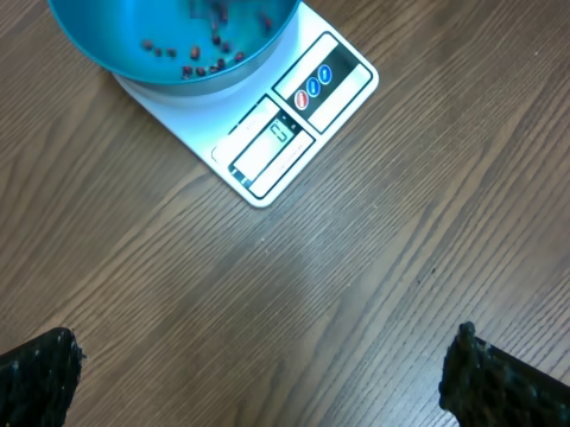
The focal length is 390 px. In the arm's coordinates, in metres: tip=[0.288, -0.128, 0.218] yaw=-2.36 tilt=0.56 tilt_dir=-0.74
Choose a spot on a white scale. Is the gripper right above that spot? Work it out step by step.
White scale: pixel (257, 128)
Where the gripper would land: (273, 284)
Gap right in the picture ~ -0.015 m
Gap up in the picture ~ 0.126 m
Picture right, in the arm's axes = (cos(yaw), sin(yaw)) = (cos(-2.36), sin(-2.36)) = (-0.710, -0.704)
Picture up, in the arm's axes = (-sin(yaw), cos(yaw)) = (0.704, -0.710)
Move = gap right * picture right + gap up * picture up = -0.015 * (-0.710, -0.704) + 0.126 * (0.704, -0.710) = (0.099, -0.079) m
New position = tip + move = (0.288, -0.128) + (0.099, -0.079) = (0.387, -0.207) m
Distance to move = sqrt(0.099**2 + (-0.079)**2) = 0.127 m
Lined up (within 0.02 m)? 0.127 >= 0.02, so no
